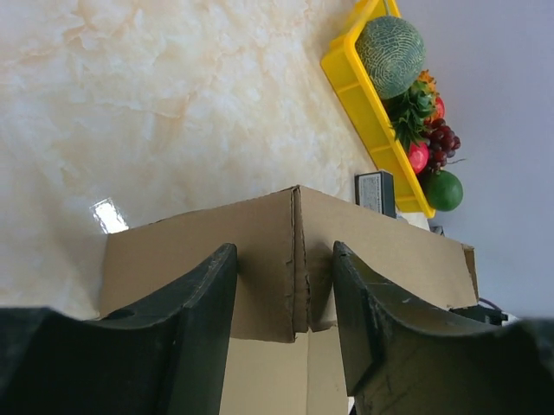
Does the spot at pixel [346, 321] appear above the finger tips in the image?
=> No.
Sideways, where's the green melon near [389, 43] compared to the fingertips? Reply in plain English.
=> Estimate: 14.8cm to the right.
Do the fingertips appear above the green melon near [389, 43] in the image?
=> No.
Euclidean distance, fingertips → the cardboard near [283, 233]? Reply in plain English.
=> Roughly 1.3cm.
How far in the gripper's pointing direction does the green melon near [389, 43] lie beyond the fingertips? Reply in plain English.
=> 40.4cm forward.
